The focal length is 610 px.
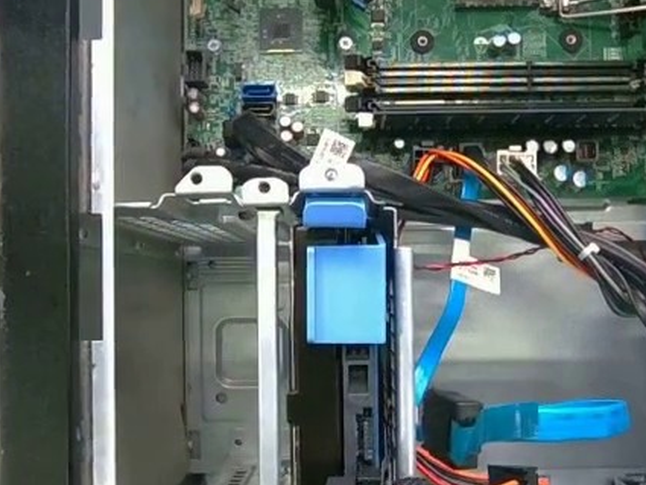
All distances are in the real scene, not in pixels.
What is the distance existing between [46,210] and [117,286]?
7.6cm

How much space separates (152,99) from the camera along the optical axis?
25.1 centimetres

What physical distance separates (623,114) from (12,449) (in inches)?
10.74

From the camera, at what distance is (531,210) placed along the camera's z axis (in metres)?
0.245

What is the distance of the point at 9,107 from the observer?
150 millimetres

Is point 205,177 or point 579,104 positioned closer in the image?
point 205,177

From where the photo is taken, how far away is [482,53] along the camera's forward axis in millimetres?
306

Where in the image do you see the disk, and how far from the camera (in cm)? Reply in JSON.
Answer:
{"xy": [347, 289], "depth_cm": 16.0}

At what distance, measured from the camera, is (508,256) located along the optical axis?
0.902 feet

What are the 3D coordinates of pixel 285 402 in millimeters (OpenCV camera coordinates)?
(-11, 45, 167)

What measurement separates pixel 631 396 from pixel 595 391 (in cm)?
1.9

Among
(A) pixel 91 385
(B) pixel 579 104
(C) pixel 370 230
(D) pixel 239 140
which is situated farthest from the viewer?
(B) pixel 579 104

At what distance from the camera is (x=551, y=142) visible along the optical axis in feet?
0.949

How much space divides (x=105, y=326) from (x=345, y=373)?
6.3cm

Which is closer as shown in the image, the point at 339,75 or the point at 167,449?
the point at 167,449

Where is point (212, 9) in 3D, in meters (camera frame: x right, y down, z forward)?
(-0.056, -0.117, 0.312)

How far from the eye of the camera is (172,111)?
28.5 centimetres

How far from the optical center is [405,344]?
16.9 centimetres
